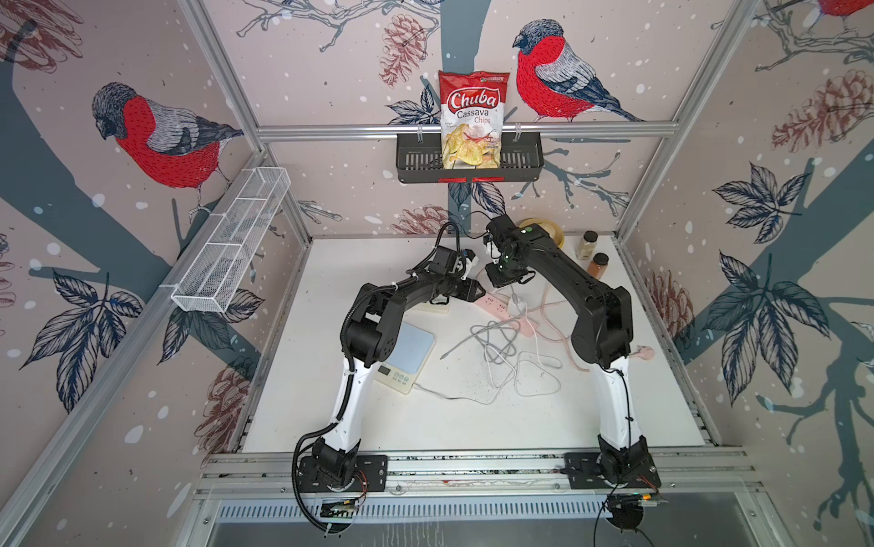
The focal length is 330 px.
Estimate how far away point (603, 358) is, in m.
0.59
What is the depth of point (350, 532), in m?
0.68
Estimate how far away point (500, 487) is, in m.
0.74
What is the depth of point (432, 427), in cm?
82.5
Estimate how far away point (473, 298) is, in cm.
95.4
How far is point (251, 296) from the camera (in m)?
0.96
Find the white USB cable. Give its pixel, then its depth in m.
(494, 401), 0.853 m
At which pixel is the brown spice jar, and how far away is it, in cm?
(597, 267), 103.5 cm
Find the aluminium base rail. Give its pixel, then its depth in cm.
(715, 470), 76.0 cm
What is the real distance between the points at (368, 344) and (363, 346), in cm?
1.2
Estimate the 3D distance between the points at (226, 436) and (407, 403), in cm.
45.7
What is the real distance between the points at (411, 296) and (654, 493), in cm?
67.2
